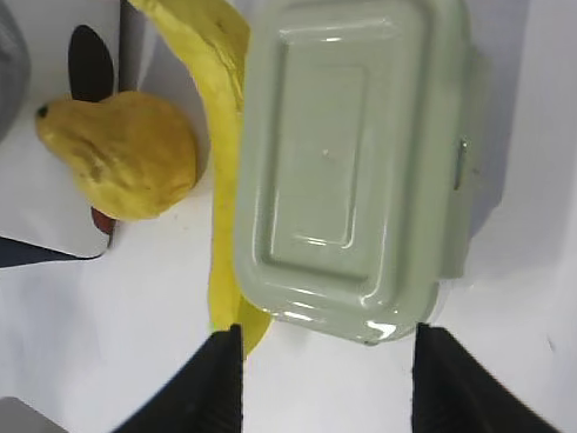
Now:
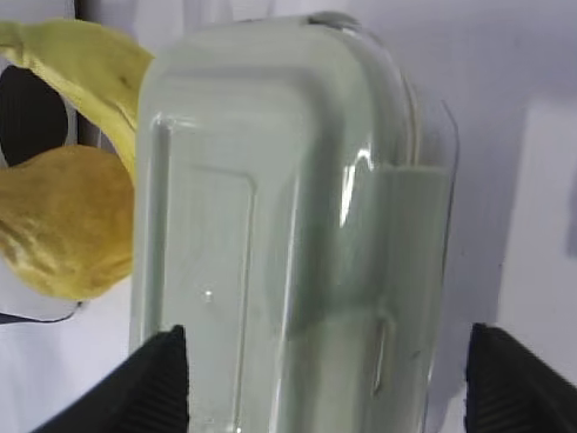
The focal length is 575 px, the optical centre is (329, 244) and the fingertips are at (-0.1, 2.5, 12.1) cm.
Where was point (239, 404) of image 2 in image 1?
[351, 222]
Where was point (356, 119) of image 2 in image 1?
[448, 15]
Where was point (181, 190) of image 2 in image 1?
[302, 82]
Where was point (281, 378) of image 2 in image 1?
[393, 182]
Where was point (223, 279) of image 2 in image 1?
[338, 139]
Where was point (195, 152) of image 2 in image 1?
[312, 56]
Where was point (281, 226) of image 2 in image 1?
[394, 90]
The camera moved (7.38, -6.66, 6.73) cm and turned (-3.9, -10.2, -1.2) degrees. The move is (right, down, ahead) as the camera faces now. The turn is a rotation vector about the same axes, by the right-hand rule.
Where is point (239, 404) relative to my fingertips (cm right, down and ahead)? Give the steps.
Same point in image 1: (351, 222)
Lens distortion: small
Corrected for the turn = (351, 222) rotated by (3.9, 10.2, 1.2) degrees = (457, 183)
Disparity in y = 183 - 404 = -221 px
Pixels from centre = 183 - 244 = -61 px
Depth = (focal length * move down - pixels from centre * move ahead) / disparity = (575 * (-6.66) - (-61) * 6.73) / (-221) = (-3829.5 - (-410.53)) / (-221) = -3418.97 / (-221) = 15.5 cm
Right of the camera = (x - centre x) * depth / focal length = (239 - 329) * 15.5 / 575 = -2.4 cm
Down from the camera = (y - centre y) * depth / focal length = (404 - 244) * 15.5 / 575 = 4.3 cm
Offset = (right, down, depth) - fingertips = (-2.4, 4.3, 15.5) - (-0.1, 2.5, 12.1) = (-2.3, 1.8, 3.4) cm
Between the fingers? no
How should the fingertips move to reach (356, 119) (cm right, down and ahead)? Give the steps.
Same point in image 1: (448, 15)
Lens distortion: small
Corrected for the turn = (448, 15) rotated by (3.9, 10.2, 1.2) degrees = (572, -43)
Disparity in x = 572 - 356 = 216 px
Pixels from centre = 572 - 329 = 243 px
Depth = (focal length * move right - pixels from centre * move ahead) / disparity = (575 * 7.38 - 243 * 6.73) / 216 = (4243.5 - 1635.39) / 216 = 2608.11 / 216 = 12.1 cm
Right of the camera = (x - centre x) * depth / focal length = (356 - 329) * 12.1 / 575 = 0.6 cm
Down from the camera = (y - centre y) * depth / focal length = (119 - 244) * 12.1 / 575 = -2.6 cm
Offset = (right, down, depth) - fingertips = (0.6, -2.6, 12.1) - (-0.1, 2.5, 12.1) = (0.7, -5.1, 0.0) cm
Between the fingers? no
